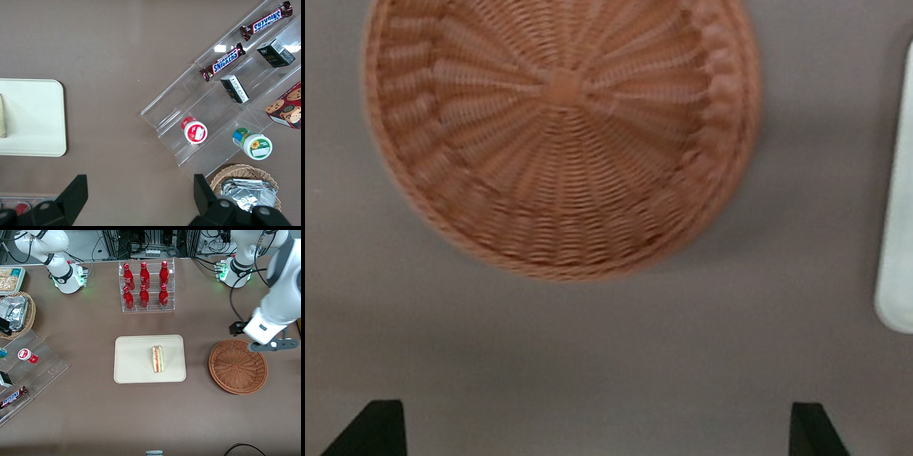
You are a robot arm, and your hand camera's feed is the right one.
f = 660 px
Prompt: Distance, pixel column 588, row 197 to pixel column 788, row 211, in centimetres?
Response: 16.7 centimetres.

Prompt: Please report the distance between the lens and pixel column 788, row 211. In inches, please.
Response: 21.3 inches.

